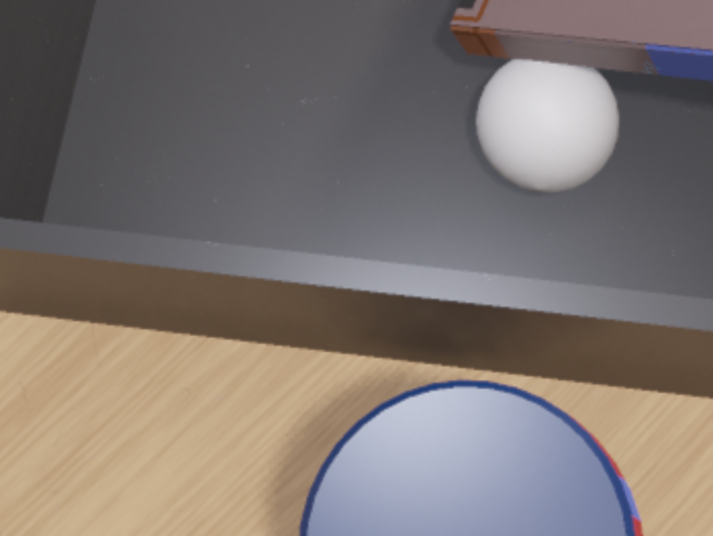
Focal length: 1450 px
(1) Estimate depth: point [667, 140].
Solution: 41.9 cm
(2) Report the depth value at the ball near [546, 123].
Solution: 38.4 cm
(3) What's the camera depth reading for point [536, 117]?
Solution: 38.4 cm
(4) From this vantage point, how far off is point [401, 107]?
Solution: 43.2 cm
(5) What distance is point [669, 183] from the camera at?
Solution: 41.5 cm
